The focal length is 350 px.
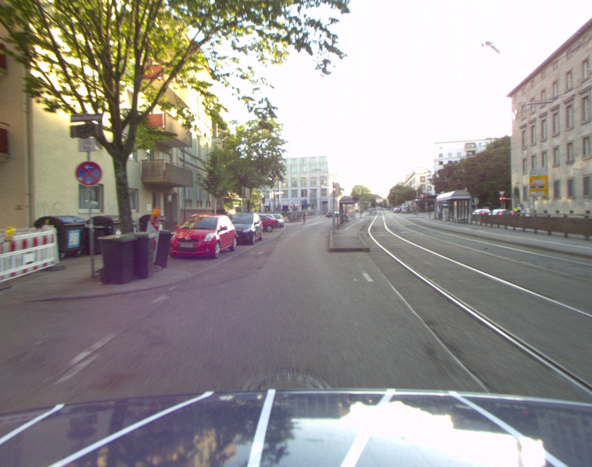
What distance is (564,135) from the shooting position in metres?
44.1

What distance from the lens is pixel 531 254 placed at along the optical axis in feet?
43.1

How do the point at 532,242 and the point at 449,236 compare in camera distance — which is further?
the point at 449,236

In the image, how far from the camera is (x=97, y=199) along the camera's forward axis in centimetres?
1509

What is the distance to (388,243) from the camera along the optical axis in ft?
58.3

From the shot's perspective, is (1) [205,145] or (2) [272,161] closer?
(2) [272,161]

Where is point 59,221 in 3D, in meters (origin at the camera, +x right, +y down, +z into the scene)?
(-7.80, -0.39, 11.00)

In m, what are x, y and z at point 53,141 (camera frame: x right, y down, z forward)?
(-8.68, -3.29, 11.76)

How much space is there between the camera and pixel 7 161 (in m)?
10.7

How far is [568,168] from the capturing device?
1717 inches

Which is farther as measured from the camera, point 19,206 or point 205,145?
point 205,145

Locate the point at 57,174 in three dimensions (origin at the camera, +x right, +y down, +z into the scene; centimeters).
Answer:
(-864, -212, 1201)

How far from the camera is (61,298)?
23.2 ft

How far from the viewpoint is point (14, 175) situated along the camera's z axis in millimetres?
10797

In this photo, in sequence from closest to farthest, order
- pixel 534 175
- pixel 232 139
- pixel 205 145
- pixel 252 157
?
pixel 252 157 < pixel 205 145 < pixel 232 139 < pixel 534 175

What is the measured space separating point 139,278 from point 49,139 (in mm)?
7470

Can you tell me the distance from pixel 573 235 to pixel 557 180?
37.9 m

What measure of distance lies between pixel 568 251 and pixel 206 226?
13.0m

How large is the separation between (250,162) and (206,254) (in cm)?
1984

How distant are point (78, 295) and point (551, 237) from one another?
19.3 m

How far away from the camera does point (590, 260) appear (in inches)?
421

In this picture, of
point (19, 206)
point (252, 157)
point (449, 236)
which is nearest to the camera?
point (19, 206)

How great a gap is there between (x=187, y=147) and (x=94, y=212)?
1014cm
